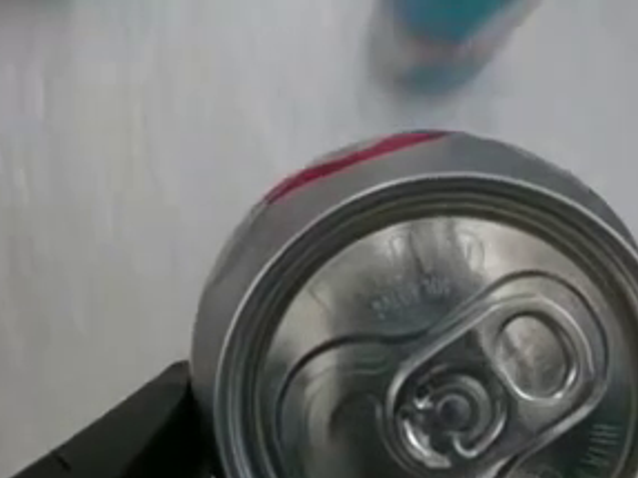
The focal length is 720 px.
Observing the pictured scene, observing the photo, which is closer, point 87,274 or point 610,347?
point 610,347

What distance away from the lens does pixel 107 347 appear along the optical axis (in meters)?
0.309

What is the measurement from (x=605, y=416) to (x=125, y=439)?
0.056m

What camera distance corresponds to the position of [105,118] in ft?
1.026

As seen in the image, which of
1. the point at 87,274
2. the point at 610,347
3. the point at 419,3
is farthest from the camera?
the point at 87,274

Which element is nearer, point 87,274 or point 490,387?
point 490,387

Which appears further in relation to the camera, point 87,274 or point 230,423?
point 87,274

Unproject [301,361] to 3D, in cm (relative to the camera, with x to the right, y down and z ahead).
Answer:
(-0.2, 1.5, 8.6)

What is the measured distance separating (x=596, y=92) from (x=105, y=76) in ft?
0.689

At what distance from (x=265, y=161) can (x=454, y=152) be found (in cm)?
22.8

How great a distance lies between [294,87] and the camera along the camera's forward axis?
12.31 inches

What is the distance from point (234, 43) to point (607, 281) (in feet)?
0.838

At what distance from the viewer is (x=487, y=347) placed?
85mm

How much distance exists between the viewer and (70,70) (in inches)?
12.35

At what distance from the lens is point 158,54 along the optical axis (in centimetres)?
31.4

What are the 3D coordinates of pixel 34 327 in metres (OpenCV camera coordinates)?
(-0.120, 0.038, 0.309)

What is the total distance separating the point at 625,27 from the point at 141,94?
21.0cm

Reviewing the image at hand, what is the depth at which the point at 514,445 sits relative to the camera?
84 mm

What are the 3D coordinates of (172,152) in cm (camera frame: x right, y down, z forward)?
(-6.1, -3.6, 31.2)

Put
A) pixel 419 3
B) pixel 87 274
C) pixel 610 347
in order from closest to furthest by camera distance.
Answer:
pixel 610 347 → pixel 419 3 → pixel 87 274

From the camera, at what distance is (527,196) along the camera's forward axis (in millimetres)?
83

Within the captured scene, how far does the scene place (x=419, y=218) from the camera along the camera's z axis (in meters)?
0.085

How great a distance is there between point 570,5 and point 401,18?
118 mm
